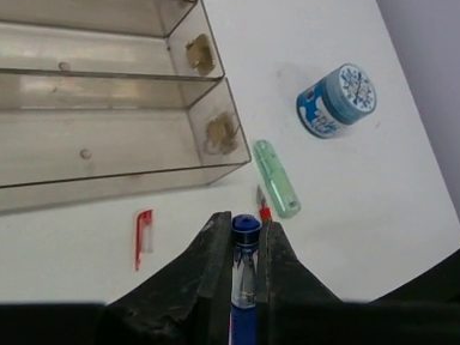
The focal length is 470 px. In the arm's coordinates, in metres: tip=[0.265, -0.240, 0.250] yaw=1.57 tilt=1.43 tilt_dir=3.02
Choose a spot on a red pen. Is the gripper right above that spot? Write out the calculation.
Red pen: pixel (267, 211)
Spot straight below the gripper: (30, 332)
Error right in the picture ≈ 0.188 m
Error up in the picture ≈ 0.138 m
Picture right, in the arm's axes = (cos(yaw), sin(yaw)) = (cos(1.57), sin(1.57)) = (0.001, 1.000)
Picture up, in the arm's axes = (-sin(yaw), cos(yaw)) = (-1.000, 0.001)
Move = error right · picture right + error up · picture up = 0.188 · (0.001, 1.000) + 0.138 · (-1.000, 0.001) = (-0.138, 0.188) m
New position = tip + move = (0.265, -0.240) + (-0.138, 0.188) = (0.127, -0.052) m
Distance to move = √((-0.138)² + 0.188²) = 0.233 m
Lined up (within 0.02 m)? 0.233 ≥ 0.02, so no
